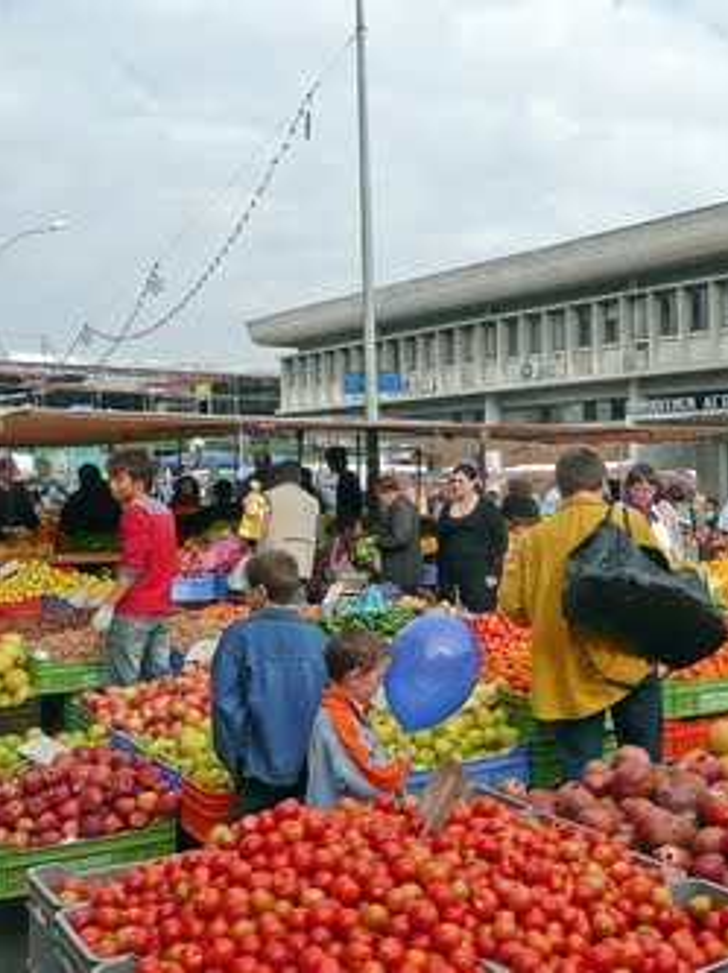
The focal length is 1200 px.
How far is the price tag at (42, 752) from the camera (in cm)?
604.3
